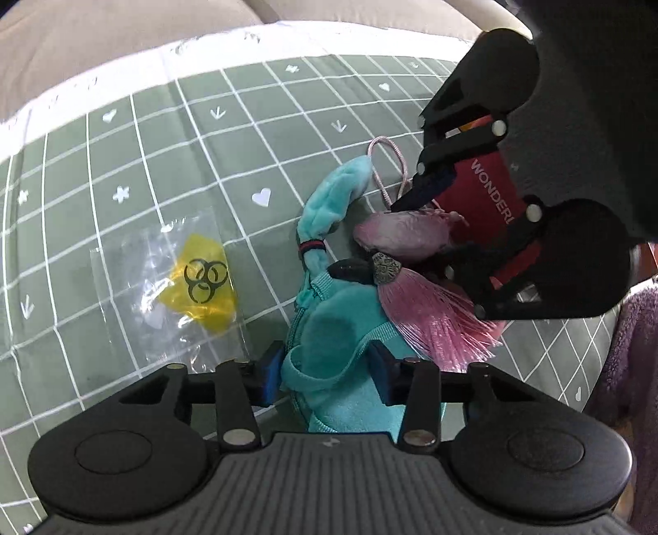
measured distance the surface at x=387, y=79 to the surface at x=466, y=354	30.8 centimeters
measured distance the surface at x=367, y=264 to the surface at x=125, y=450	14.9 centimeters
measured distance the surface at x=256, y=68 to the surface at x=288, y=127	9.9 centimeters
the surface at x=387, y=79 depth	30.1 centimeters
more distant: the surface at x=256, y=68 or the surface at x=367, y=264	the surface at x=256, y=68
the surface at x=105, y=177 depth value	17.2 centimeters
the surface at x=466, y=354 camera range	15.8 centimeters
